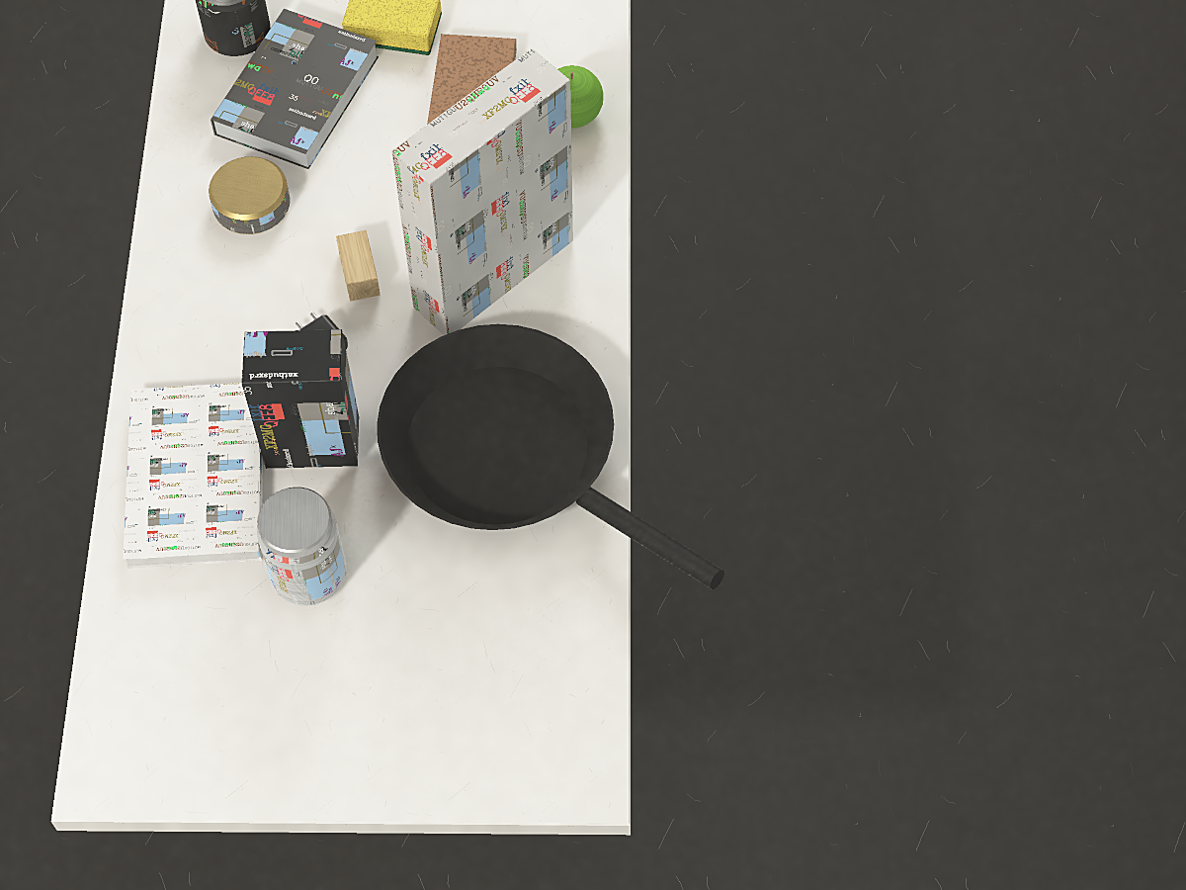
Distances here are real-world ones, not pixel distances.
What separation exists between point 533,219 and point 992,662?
93.0 centimetres

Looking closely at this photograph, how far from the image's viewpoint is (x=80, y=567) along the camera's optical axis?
279.6 centimetres

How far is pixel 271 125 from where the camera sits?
235.3cm

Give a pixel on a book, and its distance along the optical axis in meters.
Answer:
[295,88], 2.378 meters

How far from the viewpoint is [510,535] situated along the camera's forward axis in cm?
213.6

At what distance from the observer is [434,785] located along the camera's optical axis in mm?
2007

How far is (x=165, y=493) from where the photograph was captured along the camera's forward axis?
2.135 m

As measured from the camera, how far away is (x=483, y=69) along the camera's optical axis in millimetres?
2400

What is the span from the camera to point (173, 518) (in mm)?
2122

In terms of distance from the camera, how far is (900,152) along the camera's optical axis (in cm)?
312.4

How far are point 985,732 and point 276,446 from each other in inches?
41.16

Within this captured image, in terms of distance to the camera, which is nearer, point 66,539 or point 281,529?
point 281,529

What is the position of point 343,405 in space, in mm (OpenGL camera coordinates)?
(-243, 38, -2067)

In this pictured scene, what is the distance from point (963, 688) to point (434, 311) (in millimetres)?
919

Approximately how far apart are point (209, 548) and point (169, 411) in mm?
166

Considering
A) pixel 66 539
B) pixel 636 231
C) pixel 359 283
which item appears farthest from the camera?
pixel 636 231

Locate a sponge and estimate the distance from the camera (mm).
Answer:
(395, 23), 2416 mm

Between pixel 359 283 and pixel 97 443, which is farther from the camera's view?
pixel 97 443

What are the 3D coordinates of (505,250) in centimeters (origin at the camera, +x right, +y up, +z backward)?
(-9.1, 20.2, -221.1)
